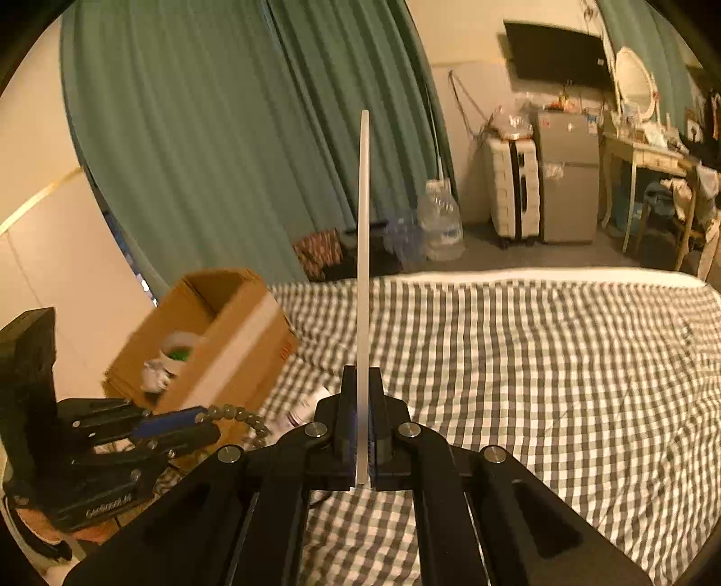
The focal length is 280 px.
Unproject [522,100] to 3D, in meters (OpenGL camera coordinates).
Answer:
(0.982, 1.218, -1.134)

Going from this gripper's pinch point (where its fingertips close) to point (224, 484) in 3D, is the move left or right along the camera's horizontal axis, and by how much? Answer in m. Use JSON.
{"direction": "left", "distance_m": 0.036}

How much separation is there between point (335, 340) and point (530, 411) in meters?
0.279

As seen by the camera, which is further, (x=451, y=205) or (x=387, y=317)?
(x=451, y=205)

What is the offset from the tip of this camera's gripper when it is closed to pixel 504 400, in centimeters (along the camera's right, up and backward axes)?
(15.5, -7.1, -13.0)

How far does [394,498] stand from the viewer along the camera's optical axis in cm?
22.1

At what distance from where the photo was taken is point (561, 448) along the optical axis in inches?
7.65

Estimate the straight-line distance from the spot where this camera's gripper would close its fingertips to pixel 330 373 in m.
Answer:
0.254

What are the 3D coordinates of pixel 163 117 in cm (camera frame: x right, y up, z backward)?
(-76.8, 71.6, -69.3)

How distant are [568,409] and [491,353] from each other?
0.123 metres

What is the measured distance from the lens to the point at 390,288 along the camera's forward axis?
0.435 m

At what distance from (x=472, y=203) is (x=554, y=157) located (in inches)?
28.64

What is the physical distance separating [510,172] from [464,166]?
1.547 ft

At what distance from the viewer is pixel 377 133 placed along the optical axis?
1639 mm

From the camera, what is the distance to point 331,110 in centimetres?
158.6

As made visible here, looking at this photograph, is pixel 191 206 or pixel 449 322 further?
pixel 191 206

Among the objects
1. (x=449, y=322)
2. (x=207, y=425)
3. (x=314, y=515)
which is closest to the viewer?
(x=207, y=425)

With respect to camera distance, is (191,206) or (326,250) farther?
(326,250)

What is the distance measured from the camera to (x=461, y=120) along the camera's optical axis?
4.547 ft

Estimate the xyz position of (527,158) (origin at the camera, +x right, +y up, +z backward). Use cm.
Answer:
(84.6, 72.6, -108.4)

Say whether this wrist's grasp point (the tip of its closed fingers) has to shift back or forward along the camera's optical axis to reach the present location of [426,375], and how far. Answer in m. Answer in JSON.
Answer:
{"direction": "forward", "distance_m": 0.194}

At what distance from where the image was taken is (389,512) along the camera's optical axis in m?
0.212

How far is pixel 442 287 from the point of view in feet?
1.344

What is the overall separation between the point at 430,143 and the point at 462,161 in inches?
9.36

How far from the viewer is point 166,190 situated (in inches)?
30.91

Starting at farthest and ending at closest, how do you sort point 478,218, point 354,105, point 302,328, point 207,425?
point 478,218
point 354,105
point 302,328
point 207,425

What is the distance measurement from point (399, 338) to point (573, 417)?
249 millimetres
